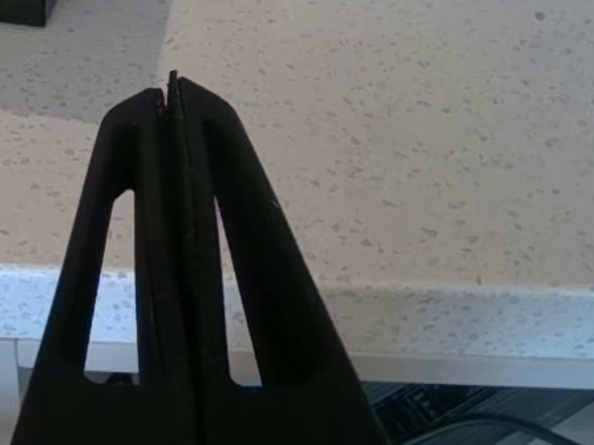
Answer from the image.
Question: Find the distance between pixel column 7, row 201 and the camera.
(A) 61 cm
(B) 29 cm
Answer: B

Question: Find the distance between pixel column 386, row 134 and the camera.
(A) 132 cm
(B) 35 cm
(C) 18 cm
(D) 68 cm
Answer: B

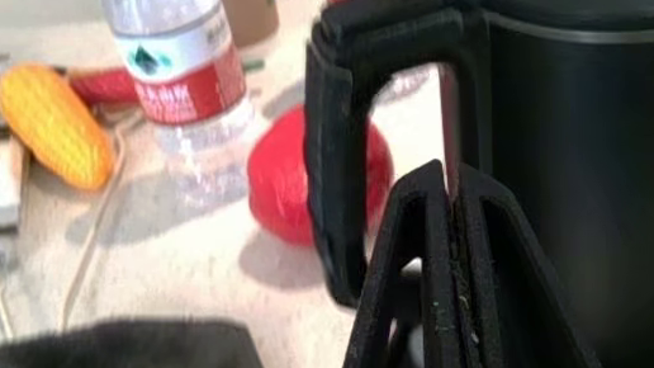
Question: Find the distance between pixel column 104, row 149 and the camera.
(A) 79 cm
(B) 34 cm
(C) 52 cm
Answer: C

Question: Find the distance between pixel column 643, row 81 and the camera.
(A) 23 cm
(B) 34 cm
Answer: A

